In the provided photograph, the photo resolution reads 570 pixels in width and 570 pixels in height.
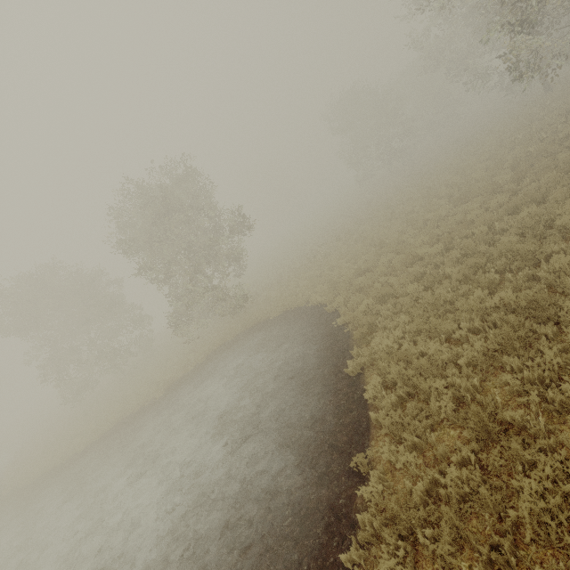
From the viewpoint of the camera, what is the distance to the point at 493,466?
14.2 feet

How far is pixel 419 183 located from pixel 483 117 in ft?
69.0

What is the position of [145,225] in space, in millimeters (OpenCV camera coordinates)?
(-8948, -3802, 18297)

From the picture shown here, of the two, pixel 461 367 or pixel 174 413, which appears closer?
pixel 461 367

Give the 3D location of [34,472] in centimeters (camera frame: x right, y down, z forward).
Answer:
(-1541, 1152, 1752)

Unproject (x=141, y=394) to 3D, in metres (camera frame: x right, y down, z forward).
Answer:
(-9.12, 6.98, 18.08)

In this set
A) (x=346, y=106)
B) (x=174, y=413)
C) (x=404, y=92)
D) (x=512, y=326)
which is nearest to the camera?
(x=512, y=326)

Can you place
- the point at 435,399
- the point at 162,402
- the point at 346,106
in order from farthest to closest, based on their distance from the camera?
the point at 346,106
the point at 162,402
the point at 435,399

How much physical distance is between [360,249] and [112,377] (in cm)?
2902

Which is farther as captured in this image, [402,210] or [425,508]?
[402,210]

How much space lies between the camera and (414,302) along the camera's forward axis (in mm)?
9156

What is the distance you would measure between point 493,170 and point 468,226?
573 centimetres

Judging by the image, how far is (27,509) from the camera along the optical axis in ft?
46.9

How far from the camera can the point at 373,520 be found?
4527 millimetres

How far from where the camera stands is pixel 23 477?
1748 cm

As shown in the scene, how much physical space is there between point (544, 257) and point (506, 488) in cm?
610

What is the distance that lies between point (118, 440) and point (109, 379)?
1852 cm

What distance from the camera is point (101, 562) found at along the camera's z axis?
7922mm

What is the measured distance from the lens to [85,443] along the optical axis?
56.9ft

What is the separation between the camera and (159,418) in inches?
564

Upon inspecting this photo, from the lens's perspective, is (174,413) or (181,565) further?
(174,413)

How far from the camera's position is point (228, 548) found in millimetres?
5945

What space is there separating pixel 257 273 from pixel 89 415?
19146 millimetres
